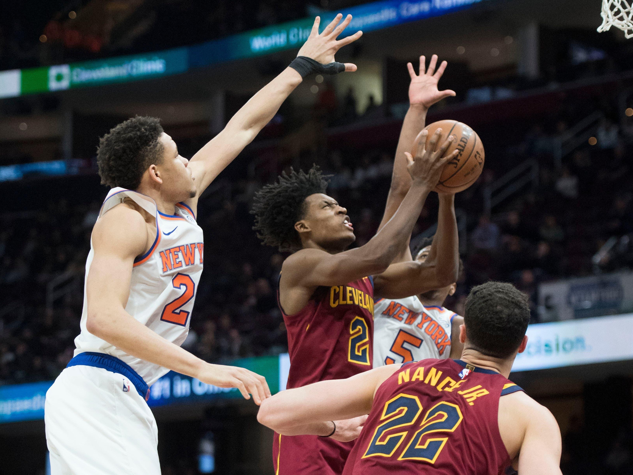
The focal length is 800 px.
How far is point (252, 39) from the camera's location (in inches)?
766

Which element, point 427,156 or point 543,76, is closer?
point 427,156

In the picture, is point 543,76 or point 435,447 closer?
point 435,447

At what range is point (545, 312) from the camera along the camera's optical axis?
31.5 ft

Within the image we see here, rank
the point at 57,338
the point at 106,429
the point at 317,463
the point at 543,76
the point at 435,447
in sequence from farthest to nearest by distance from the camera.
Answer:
the point at 543,76
the point at 57,338
the point at 317,463
the point at 106,429
the point at 435,447

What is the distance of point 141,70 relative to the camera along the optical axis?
20.6m

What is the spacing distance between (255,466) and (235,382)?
43.2ft

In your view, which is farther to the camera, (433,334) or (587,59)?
(587,59)

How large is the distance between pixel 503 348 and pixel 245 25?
60.0 ft

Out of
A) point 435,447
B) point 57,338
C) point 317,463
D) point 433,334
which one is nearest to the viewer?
point 435,447

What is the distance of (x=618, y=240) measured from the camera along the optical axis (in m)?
11.3

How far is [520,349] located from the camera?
101 inches

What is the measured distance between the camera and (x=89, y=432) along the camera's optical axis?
2.79m

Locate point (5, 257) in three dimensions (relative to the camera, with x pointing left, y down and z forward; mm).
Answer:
(7393, 472, 19059)

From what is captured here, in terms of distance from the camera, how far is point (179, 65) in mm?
20514

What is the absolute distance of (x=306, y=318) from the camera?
3643 millimetres

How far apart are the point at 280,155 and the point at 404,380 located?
684 inches

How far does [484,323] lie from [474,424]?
0.32 meters

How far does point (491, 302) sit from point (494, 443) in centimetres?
44

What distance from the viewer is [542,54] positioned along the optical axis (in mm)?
18002

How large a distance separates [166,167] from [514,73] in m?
17.9

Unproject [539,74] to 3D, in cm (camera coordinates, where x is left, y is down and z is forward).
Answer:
(-487, -356, 1747)

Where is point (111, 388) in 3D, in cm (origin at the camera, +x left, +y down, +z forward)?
(74, 54, 288)
